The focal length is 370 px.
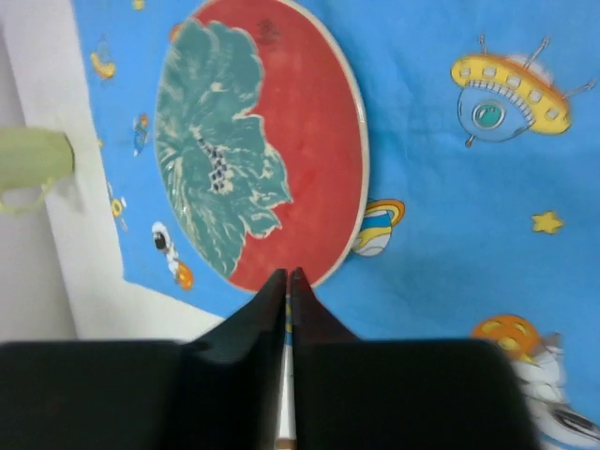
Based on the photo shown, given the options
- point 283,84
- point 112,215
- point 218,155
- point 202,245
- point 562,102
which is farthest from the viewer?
point 112,215

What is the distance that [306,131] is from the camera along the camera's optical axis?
0.244 m

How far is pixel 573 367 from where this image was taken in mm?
185

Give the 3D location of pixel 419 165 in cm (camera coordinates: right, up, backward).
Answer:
(6.7, 3.5, -21.0)

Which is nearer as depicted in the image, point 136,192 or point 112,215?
point 136,192

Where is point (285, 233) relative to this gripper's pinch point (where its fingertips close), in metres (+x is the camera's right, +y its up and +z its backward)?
(-0.007, 0.015, -0.129)

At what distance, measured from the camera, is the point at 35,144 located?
46.7 cm

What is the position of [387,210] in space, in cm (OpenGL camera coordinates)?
(5.3, 1.1, -22.7)

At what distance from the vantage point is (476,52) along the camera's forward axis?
0.178 m

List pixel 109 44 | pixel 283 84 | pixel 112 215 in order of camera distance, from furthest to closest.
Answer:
pixel 112 215 > pixel 109 44 > pixel 283 84

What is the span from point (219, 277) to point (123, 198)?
180mm

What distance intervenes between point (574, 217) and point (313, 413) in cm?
19.2

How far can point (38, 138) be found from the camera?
47.3 cm

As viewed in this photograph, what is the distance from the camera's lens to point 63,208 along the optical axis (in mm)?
584

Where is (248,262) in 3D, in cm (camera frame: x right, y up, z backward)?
(-4.4, -2.8, -30.5)

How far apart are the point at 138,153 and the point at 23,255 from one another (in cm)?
41.3

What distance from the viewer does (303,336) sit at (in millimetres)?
80

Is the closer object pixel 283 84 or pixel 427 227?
pixel 427 227

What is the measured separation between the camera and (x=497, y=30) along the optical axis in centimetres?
17.2

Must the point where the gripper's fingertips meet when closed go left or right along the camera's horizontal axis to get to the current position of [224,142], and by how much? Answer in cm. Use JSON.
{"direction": "left", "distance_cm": 5.7}

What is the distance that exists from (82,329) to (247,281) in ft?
1.771

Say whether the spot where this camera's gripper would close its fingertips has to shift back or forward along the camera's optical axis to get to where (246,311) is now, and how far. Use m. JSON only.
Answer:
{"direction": "back", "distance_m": 0.051}

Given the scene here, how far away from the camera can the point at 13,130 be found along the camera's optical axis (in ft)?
1.501

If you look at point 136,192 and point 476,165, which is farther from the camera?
point 136,192

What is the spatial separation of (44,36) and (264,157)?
412mm

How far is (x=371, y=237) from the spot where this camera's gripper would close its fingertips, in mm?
102

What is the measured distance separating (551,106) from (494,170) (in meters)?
0.037
